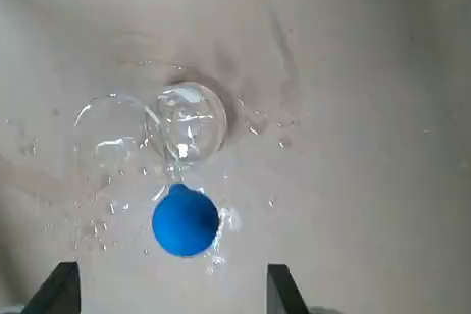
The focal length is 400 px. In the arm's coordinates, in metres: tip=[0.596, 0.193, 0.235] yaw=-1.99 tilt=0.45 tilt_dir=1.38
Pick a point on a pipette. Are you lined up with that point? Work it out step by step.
Pipette: pixel (186, 219)
Spot straight below the gripper: (211, 236)
Error right in the image ≈ -0.011 m
Error up in the image ≈ 0.008 m
Image right, in the arm's axes = (cos(yaw), sin(yaw)) = (cos(-1.99), sin(-1.99)) = (-0.407, -0.913)
Image up, in the arm's axes = (-sin(yaw), cos(yaw)) = (0.913, -0.407)
Move = error right × image right + error up × image up = -0.011 × (-0.407, -0.913) + 0.008 × (0.913, -0.407) = (0.012, 0.007) m
Target = tip + move = (0.596, 0.193) + (0.012, 0.007) = (0.608, 0.200) m
Distance to move = √(0.012² + 0.007²) = 0.014 m
Lined up (within 0.02 m)? 0.014 < 0.02, so yes
